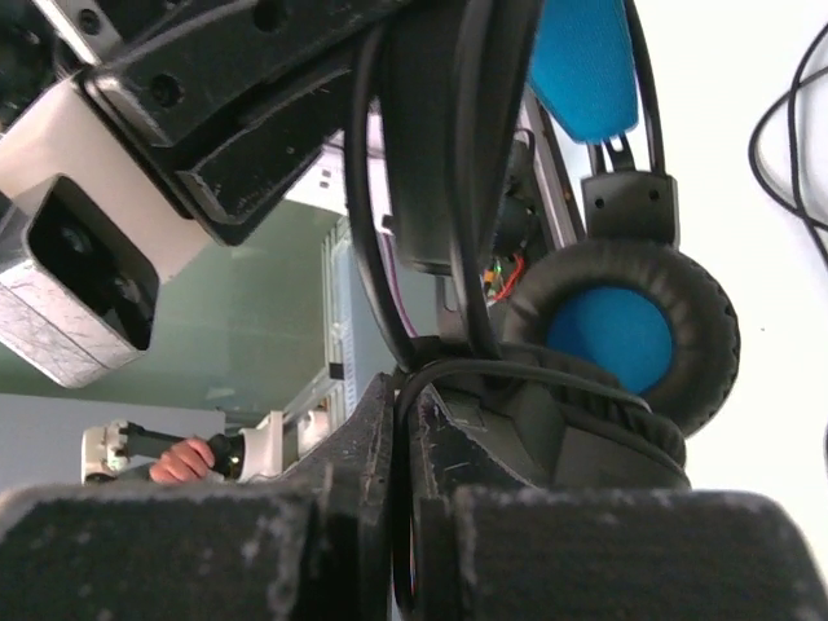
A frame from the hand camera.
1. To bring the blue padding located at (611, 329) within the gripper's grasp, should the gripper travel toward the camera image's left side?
no
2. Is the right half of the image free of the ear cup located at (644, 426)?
no
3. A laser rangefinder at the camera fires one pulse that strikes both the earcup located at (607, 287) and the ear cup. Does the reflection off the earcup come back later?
yes
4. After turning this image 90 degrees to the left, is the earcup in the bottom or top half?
top
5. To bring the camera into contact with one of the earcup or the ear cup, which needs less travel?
the ear cup
